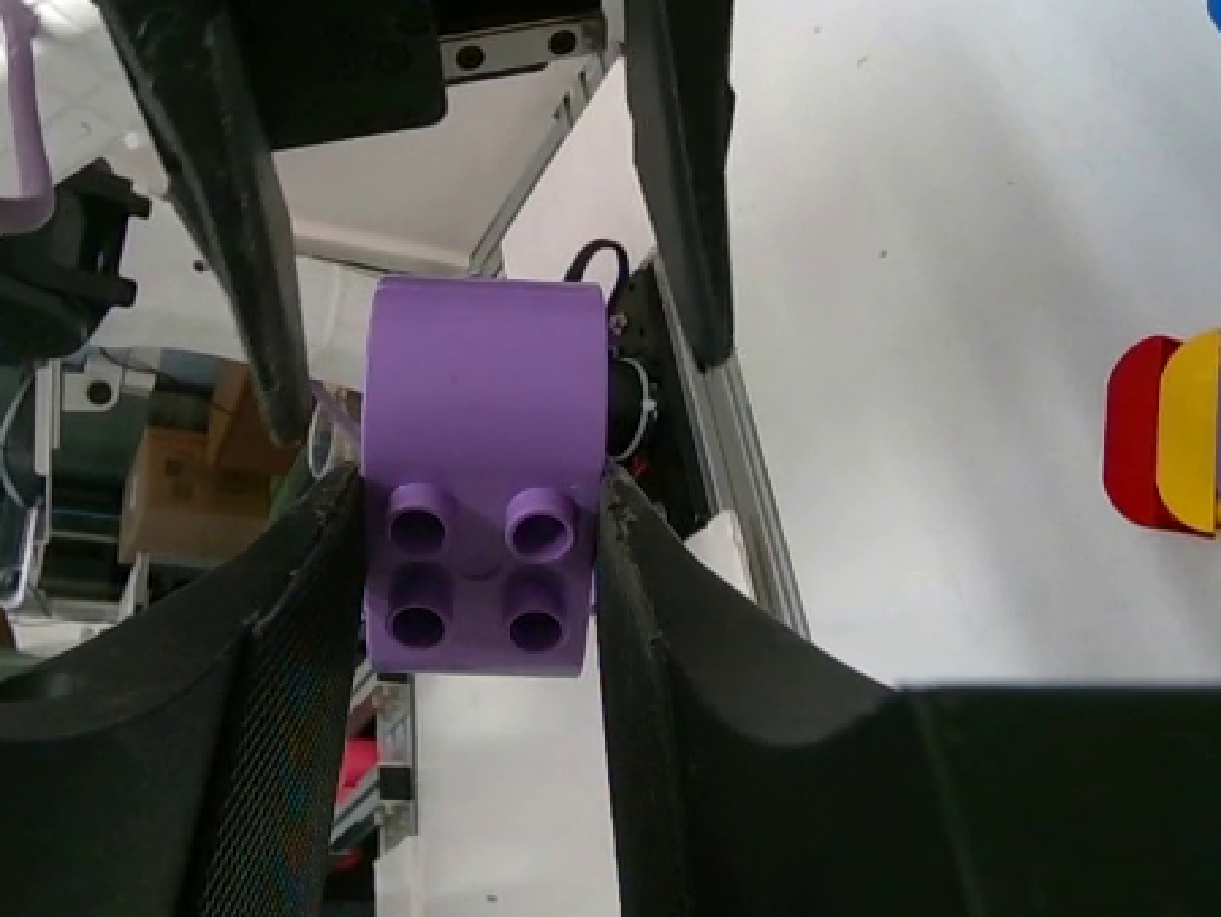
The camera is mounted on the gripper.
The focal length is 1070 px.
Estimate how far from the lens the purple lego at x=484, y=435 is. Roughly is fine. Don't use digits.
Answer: five inches
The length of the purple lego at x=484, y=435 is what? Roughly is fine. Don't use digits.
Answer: two inches
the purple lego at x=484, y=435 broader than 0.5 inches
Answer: yes
